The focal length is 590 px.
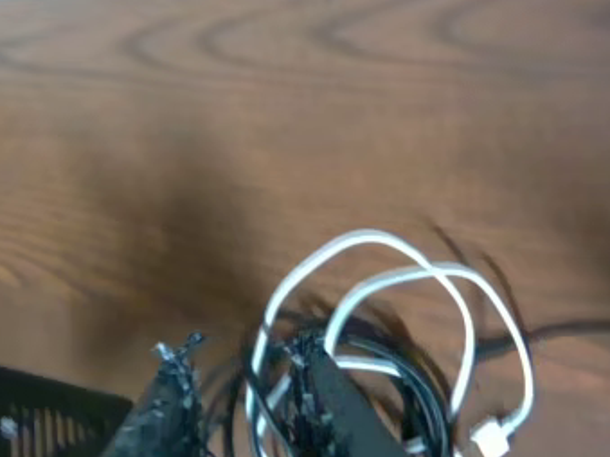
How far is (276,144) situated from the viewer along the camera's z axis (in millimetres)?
433

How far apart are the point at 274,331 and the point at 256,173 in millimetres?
121

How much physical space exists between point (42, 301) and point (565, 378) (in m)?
0.356

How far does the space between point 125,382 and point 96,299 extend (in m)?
0.071

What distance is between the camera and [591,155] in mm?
360

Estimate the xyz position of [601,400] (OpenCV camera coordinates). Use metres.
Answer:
(0.141, 0.082, 0.307)

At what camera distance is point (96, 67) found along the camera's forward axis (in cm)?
54.0

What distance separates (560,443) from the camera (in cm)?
30.5

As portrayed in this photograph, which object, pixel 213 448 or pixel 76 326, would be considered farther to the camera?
pixel 76 326

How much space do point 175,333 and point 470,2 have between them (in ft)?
1.034

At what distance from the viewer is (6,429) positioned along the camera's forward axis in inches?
7.92

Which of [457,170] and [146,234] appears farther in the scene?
[146,234]

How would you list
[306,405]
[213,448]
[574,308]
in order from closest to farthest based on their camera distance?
[306,405] < [574,308] < [213,448]

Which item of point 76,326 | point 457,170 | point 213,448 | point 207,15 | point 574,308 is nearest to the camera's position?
point 574,308

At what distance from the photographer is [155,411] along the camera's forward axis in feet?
0.258

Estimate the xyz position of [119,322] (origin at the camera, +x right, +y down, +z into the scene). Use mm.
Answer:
(-133, 68, 407)

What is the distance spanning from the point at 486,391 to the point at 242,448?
0.458ft

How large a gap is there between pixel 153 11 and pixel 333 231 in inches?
12.33

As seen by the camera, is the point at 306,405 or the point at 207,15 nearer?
the point at 306,405

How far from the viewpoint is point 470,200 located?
0.370 m

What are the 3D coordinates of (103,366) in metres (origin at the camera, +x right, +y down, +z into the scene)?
(-0.141, 0.096, 0.397)

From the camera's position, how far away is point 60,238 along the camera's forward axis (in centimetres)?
45.9

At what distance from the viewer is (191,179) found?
0.443m
